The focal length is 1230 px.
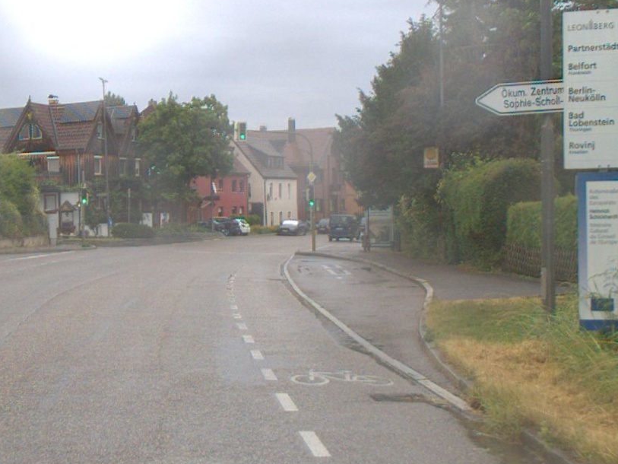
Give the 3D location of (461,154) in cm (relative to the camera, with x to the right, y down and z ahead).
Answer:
(448, -220, 3747)

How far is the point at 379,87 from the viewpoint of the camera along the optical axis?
2014 inches

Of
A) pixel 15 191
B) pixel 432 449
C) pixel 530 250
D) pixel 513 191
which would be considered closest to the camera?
pixel 432 449

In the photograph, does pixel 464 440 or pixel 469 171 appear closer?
pixel 464 440

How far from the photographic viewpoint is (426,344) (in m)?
15.3

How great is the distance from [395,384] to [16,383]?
12.1ft

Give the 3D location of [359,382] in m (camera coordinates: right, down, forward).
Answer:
(0.49, 1.42, 12.25)

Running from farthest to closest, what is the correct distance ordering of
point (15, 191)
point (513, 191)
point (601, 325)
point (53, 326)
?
point (15, 191)
point (513, 191)
point (53, 326)
point (601, 325)

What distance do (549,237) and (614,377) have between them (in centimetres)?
1812

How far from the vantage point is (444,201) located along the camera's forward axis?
37619 millimetres

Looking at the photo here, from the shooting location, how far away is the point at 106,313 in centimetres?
2065

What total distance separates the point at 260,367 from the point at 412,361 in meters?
1.81

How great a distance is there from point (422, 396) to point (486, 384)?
1149 mm

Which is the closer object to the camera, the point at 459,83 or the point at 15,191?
the point at 459,83

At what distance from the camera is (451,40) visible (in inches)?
1874

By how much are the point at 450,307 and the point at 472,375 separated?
8.05m

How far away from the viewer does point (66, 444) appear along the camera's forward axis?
8.60 meters

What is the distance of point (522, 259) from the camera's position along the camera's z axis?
29577 mm

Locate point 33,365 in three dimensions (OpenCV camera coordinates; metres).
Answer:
(-2.97, 1.38, 13.01)

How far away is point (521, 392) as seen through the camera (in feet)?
31.8

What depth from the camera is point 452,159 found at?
128 ft

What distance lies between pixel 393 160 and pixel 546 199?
8.75m

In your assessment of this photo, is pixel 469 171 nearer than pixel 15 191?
Yes
